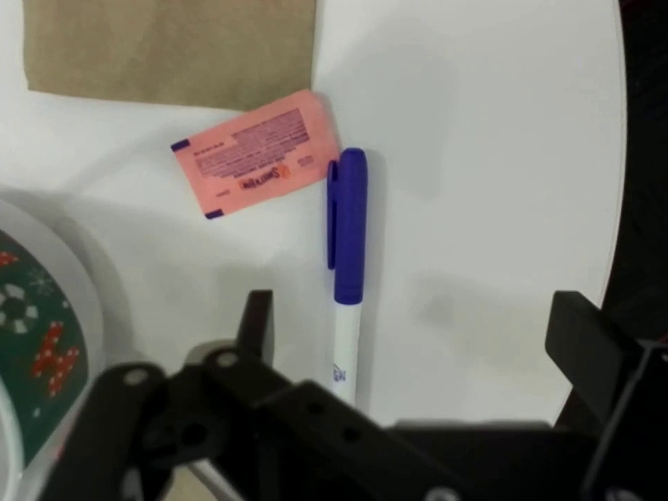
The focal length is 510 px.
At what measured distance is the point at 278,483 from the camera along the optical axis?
99 mm

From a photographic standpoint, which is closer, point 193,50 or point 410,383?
point 193,50

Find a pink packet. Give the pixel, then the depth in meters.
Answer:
(257, 157), 0.202 meters

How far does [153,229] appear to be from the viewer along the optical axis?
214 mm

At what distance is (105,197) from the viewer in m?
0.209

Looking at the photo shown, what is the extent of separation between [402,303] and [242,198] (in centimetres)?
8.3

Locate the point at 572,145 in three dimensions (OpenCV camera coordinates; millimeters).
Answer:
(94, -42, 206)

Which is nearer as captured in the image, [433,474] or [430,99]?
[433,474]

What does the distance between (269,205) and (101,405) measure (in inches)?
4.93

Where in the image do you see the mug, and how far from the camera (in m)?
(17,306), 0.151 m

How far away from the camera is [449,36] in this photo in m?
0.192

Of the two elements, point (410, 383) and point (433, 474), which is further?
point (410, 383)

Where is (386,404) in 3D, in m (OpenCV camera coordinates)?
(0.025, 0.073, 0.243)

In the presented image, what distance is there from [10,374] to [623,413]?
14.9cm

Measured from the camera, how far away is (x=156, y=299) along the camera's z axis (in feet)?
0.735

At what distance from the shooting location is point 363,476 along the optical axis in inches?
2.91

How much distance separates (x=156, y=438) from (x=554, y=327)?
0.119m

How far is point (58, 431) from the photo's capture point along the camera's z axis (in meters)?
0.164

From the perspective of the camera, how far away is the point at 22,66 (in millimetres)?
192
